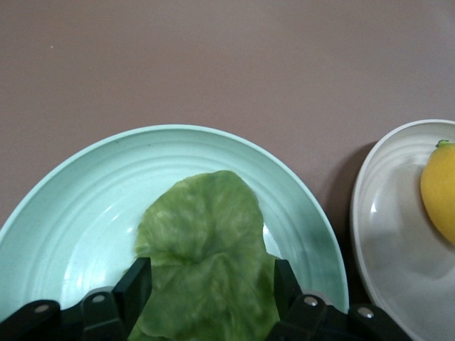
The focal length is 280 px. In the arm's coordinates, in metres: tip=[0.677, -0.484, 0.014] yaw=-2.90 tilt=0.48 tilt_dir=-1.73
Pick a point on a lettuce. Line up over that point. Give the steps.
Lettuce: at (206, 248)
Spot straight below the gripper: (212, 277)
Error right in the image: about -0.004 m
Error up in the image: about 0.016 m
Image right, in the arm's axes = (cos(yaw), sin(yaw)) = (cos(-2.90), sin(-2.90)) = (-0.971, -0.239)
Image up, in the arm's axes = (-sin(yaw), cos(yaw)) = (0.239, -0.971)
Move = error right * image right + error up * image up = -0.004 * (-0.971, -0.239) + 0.016 * (0.239, -0.971) = (0.008, -0.015) m
New position = tip + move = (0.677, -0.484) + (0.008, -0.015) = (0.685, -0.499) m
Length of the move = sqrt(0.008^2 + (-0.015)^2) = 0.017 m
Lined up before moving (within 0.02 m)? 0.017 < 0.02, so yes
